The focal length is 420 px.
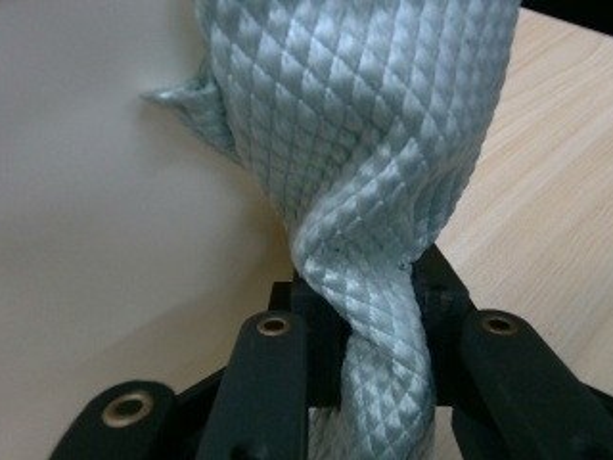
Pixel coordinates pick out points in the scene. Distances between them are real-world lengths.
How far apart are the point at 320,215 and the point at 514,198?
0.17m

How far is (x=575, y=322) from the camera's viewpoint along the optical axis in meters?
0.16

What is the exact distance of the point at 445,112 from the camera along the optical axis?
63 mm

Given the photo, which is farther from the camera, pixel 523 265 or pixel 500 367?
pixel 523 265

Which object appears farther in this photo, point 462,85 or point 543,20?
point 543,20

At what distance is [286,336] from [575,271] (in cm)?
16.2

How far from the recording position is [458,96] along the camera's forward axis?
6.4 cm

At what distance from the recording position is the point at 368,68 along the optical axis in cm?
5.9

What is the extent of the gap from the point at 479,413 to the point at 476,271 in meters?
0.13

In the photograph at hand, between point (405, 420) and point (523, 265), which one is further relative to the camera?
point (523, 265)

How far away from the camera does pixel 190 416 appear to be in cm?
6.4

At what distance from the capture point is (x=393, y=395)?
7.0 centimetres

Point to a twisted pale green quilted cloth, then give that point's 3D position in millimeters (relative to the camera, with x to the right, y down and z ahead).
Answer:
(363, 144), at (9, -13, 65)

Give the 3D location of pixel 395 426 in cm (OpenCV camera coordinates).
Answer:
(1.5, 3.3, 6.8)

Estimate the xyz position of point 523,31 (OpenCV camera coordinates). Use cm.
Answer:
(16.3, -14.8, 30.1)

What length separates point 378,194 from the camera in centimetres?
6.7

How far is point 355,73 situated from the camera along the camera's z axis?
0.06 m
